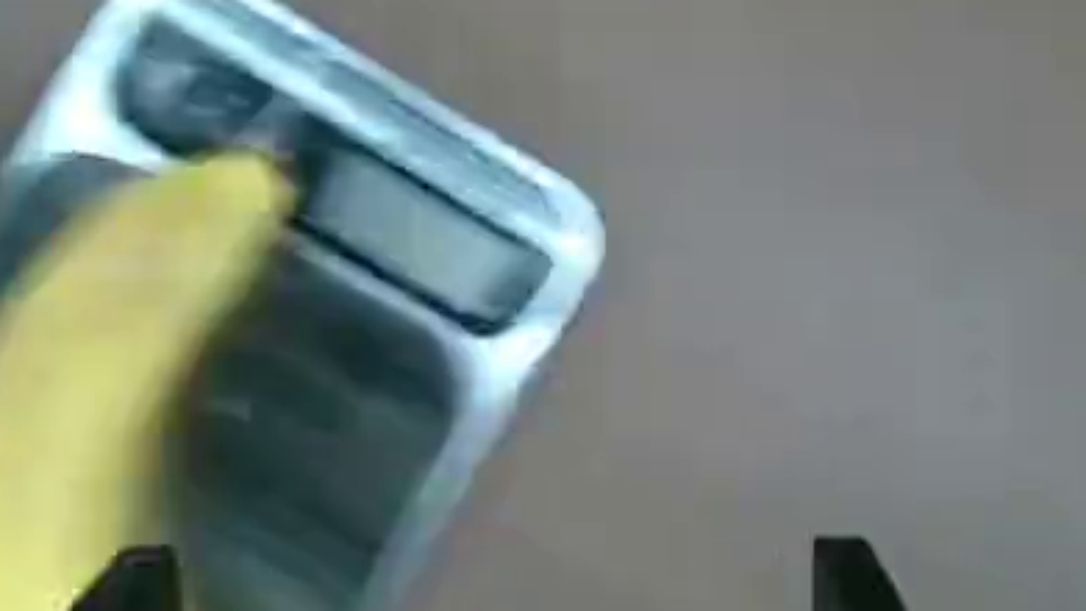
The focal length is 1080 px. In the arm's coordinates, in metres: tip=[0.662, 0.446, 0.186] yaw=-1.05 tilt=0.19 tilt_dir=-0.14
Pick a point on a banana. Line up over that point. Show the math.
Banana: pixel (62, 417)
Going straight down, the gripper lands at: (475, 382)
Offset right in the image ≈ -0.101 m
Offset up in the image ≈ -0.001 m
Image right, in the arm's axes = (cos(yaw), sin(yaw)) = (cos(-1.05), sin(-1.05)) = (0.498, -0.867)
Image up, in the arm's axes = (-sin(yaw), cos(yaw)) = (0.867, 0.498)
Move = offset right · image right + offset up · image up = -0.101 · (0.498, -0.867) + (-0.001) · (0.867, 0.498) = (-0.051, 0.087) m
Goal = tip + move = (0.662, 0.446) + (-0.051, 0.087) = (0.611, 0.533) m
Distance to move = √((-0.051)² + 0.087²) = 0.101 m
Lined up before the move (within 0.02 m)? 0.101 ≥ 0.02, so no
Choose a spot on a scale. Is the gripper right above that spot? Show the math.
Scale: pixel (229, 331)
Going straight down, the gripper lands at: (475, 382)
Offset right in the image ≈ -0.067 m
Offset up in the image ≈ 0.016 m
Image right, in the arm's axes = (cos(yaw), sin(yaw)) = (cos(-1.05), sin(-1.05)) = (0.498, -0.867)
Image up, in the arm's axes = (-sin(yaw), cos(yaw)) = (0.867, 0.498)
Move = offset right · image right + offset up · image up = -0.067 · (0.498, -0.867) + 0.016 · (0.867, 0.498) = (-0.019, 0.066) m
Goal = tip + move = (0.662, 0.446) + (-0.019, 0.066) = (0.643, 0.512) m
Distance to move = √((-0.019)² + 0.066²) = 0.069 m
Lined up (within 0.02 m)? 0.069 ≥ 0.02, so no
